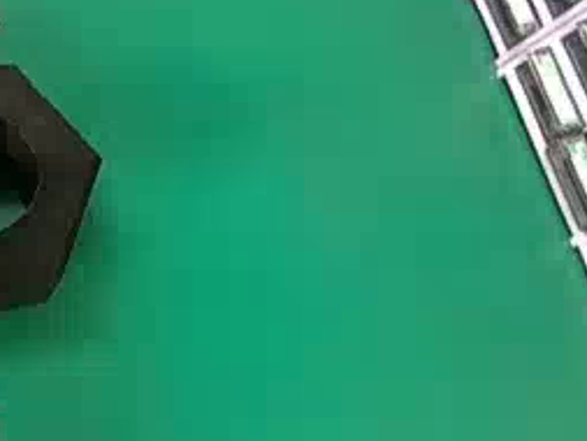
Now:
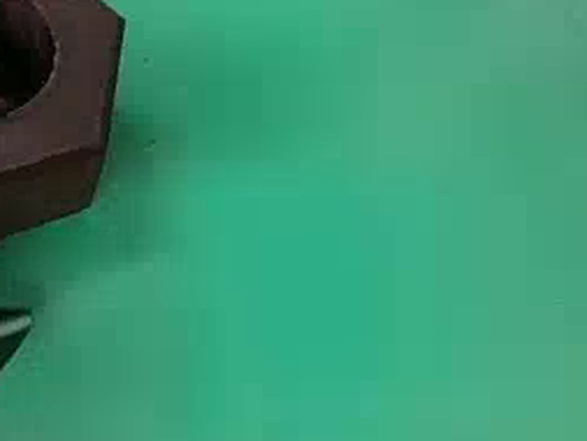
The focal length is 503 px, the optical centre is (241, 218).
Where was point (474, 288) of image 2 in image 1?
[379, 382]
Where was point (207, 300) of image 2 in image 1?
[135, 385]
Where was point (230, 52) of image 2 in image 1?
[179, 154]
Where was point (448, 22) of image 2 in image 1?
[380, 134]
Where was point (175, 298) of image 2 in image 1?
[105, 382]
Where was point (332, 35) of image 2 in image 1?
[274, 143]
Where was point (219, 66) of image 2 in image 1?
[167, 166]
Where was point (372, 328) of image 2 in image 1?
[283, 416]
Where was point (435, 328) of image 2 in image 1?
[340, 418]
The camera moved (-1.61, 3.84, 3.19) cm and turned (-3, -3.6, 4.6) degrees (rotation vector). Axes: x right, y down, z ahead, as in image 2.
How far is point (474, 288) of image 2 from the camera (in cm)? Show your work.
Same point in image 1: (379, 382)
Lens distortion: small
With the camera's turn undone = (379, 382) rotated by (3, 3.6, -4.6) degrees = (423, 343)
Disparity in y = 343 − 288 = 55 px
Pixels from centre = 343 − 218 = 125 px
Depth = (focal length × move down − pixels from centre × move ahead) ÷ disparity = (503 × 3.84 − 125 × 3.19) ÷ 55 = (1931.52 − 398.75) ÷ 55 = 1532.77 ÷ 55 = 27.9 cm
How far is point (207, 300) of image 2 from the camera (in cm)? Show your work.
Same point in image 1: (135, 385)
Lens distortion: small
With the camera's turn undone = (135, 385) rotated by (3, 3.6, -4.6) degrees = (181, 361)
Disparity in y = 361 − 300 = 61 px
Pixels from centre = 361 − 218 = 143 px
Depth = (focal length × move down − pixels from centre × move ahead) ÷ disparity = (503 × 3.84 − 143 × 3.19) ÷ 61 = (1931.52 − 456.17) ÷ 61 = 1475.35 ÷ 61 = 24.2 cm
